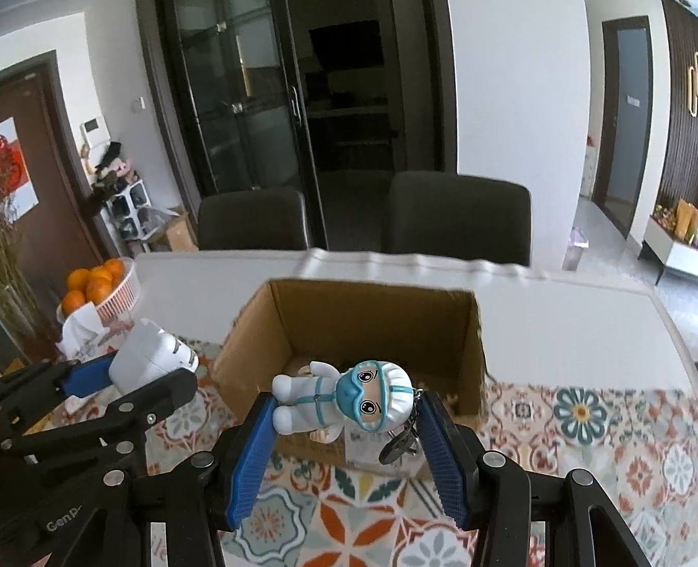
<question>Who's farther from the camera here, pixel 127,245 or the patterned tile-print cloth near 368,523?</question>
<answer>Pixel 127,245 is more distant.</answer>
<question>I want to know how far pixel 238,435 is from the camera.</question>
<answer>0.08 meters from the camera.</answer>
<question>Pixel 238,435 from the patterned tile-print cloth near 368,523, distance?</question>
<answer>Looks like 0.28 meters.</answer>
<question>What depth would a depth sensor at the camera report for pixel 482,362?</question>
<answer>Its depth is about 0.23 meters.</answer>
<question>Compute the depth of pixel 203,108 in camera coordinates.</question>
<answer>I'd say 1.48 meters.</answer>
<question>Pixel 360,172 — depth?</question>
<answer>3.37 meters.</answer>
